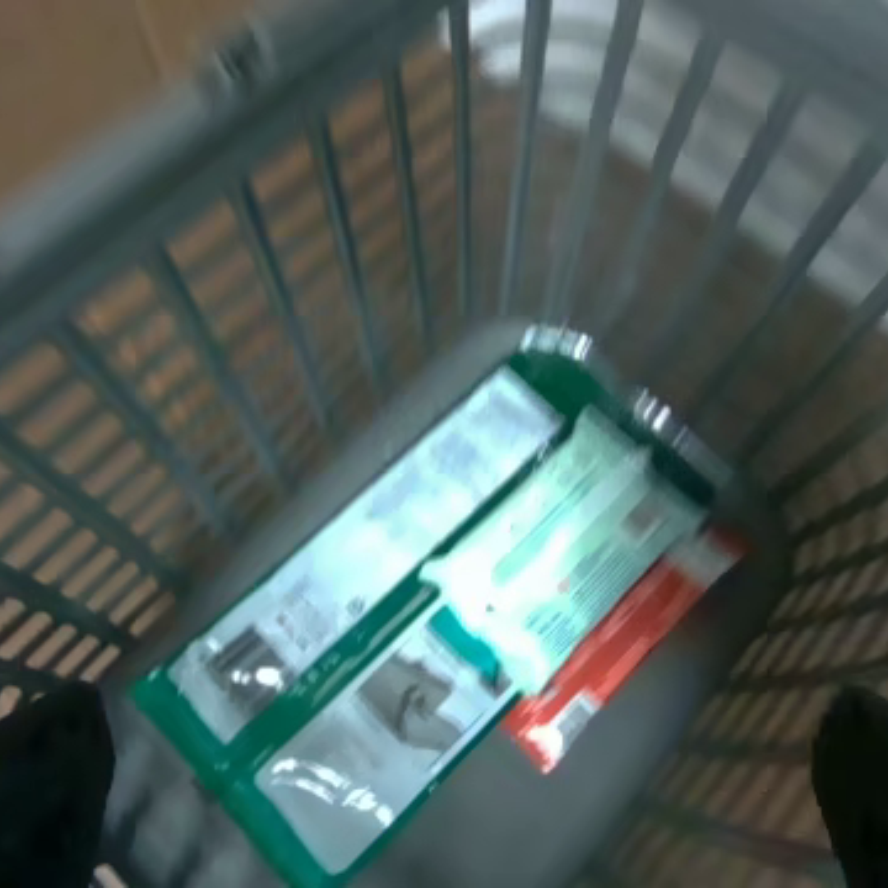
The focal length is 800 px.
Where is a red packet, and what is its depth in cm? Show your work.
Location: (546, 716)
Endpoints: (523, 748), (717, 531)
Apparent size = sqrt((717 - 523)^2 + (748 - 531)^2) = 291 px
Real size ≈ 15.1 cm
Depth = focal length * real size / apparent size = 800 * 15.1 / 291 = 41.5 cm
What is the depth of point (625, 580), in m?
0.408
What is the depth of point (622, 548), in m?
0.412
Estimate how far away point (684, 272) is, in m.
0.378
